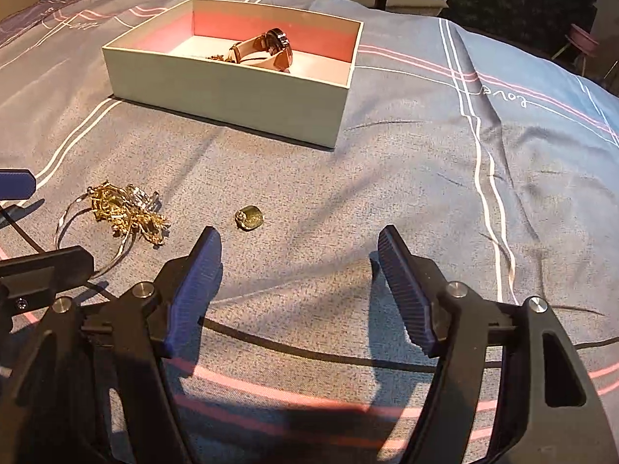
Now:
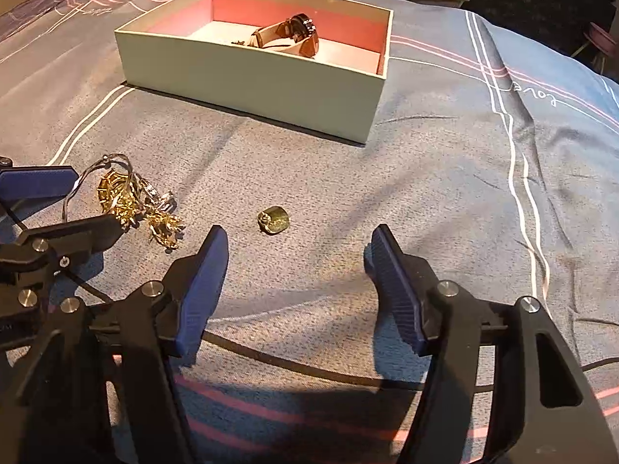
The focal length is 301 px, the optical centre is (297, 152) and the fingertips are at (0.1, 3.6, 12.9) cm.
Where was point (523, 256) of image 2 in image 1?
[486, 247]
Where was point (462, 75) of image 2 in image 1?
[432, 81]
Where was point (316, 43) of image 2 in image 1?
[289, 56]
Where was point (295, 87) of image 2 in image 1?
[269, 98]
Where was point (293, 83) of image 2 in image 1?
[266, 95]
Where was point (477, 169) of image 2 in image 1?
[442, 169]
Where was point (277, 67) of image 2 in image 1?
[252, 81]
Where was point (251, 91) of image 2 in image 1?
[229, 102]
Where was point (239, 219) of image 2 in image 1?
[218, 218]
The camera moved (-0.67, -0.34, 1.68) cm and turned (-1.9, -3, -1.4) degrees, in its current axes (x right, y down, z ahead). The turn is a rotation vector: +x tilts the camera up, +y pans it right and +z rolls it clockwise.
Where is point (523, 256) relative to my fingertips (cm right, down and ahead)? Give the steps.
Same point in image 1: (486, 247)
Lens distortion: too large to triangulate
Depth by eye ~ 12.2 cm
Right of the camera ~ 12.3 cm
Down from the camera ~ 5.6 cm
From the fingertips = (right, down, depth) - fingertips = (12.3, 5.6, 12.2) - (0.1, 3.6, 12.9) = (12.2, 2.0, -0.7) cm
Is that point where the fingertips would close? no
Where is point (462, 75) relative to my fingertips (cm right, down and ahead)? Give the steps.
Same point in image 1: (432, 81)
Lens distortion: too large to triangulate
Depth by eye ~ 26.3 cm
Right of the camera ~ 16.6 cm
Down from the camera ~ -7.8 cm
From the fingertips = (right, down, depth) - fingertips = (16.6, -7.8, 26.3) - (0.1, 3.6, 12.9) = (16.5, -11.4, 13.4) cm
Is that point where the fingertips would close? no
